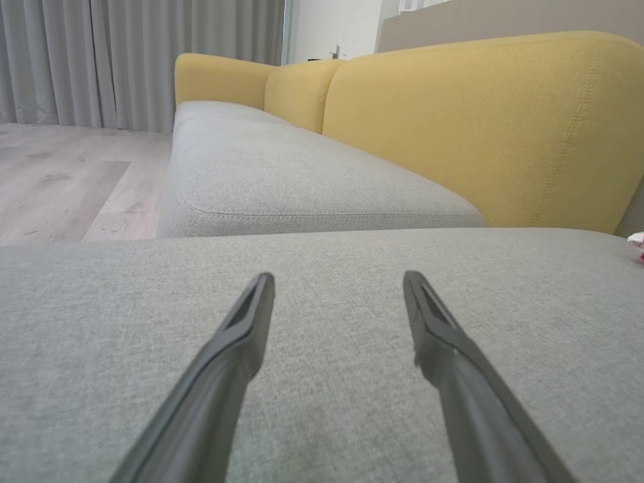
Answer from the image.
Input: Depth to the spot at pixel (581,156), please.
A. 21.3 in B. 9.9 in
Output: A.
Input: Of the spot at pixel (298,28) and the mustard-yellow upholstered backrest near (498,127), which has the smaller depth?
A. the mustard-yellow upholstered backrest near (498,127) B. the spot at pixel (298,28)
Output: A.
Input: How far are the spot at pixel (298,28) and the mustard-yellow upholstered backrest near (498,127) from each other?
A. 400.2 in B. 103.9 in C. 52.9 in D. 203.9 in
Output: B.
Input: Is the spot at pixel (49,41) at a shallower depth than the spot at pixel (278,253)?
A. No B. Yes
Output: A.
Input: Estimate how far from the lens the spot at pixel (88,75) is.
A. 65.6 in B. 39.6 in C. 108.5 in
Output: C.
